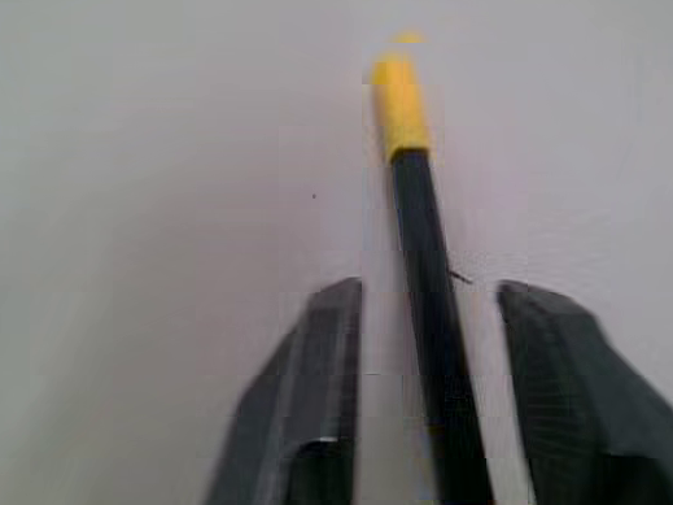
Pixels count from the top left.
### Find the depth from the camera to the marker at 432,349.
Around 10.3 centimetres

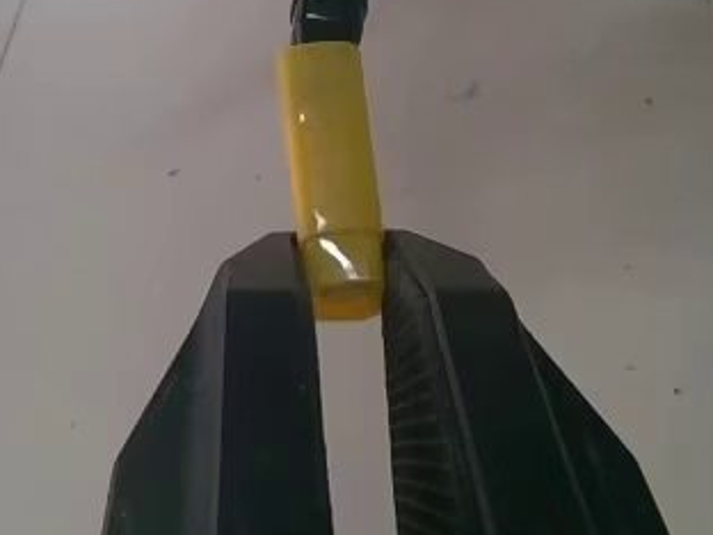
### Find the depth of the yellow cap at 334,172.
Around 10.0 centimetres

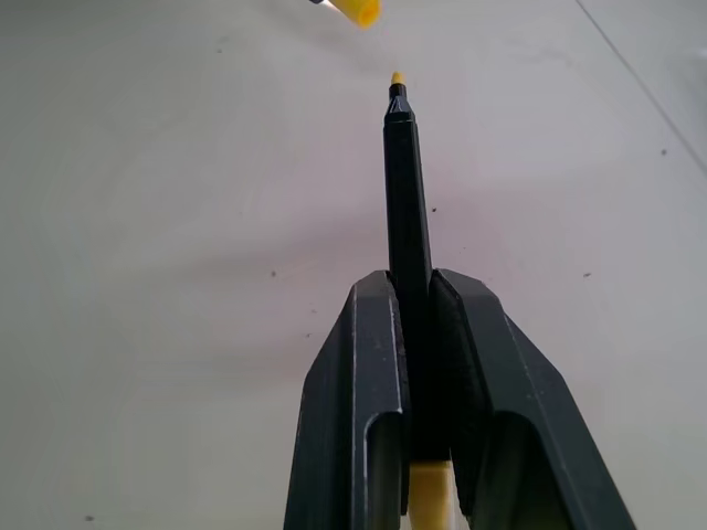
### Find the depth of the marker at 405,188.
Around 10.2 centimetres

